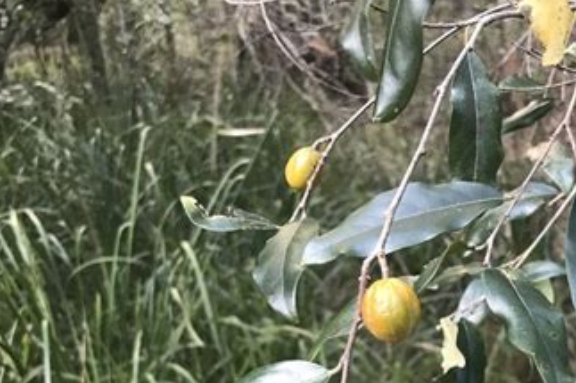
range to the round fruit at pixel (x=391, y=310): 42.0 cm
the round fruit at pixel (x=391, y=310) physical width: 1.6 cm
